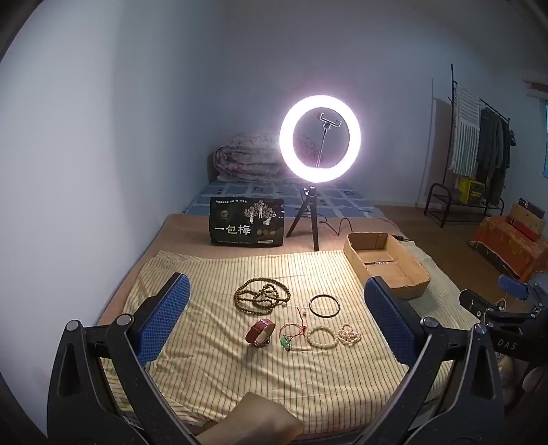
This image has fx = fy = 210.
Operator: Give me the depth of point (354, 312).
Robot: 16.4 inches
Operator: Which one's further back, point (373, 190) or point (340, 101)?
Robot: Point (373, 190)
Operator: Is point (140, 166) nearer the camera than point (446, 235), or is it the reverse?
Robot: Point (140, 166)
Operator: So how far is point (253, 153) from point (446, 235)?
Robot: 70.6 inches
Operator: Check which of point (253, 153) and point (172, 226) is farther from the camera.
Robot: Point (253, 153)
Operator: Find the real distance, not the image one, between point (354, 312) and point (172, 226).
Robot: 26.7 inches
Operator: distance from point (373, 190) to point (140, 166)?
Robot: 81.3 inches
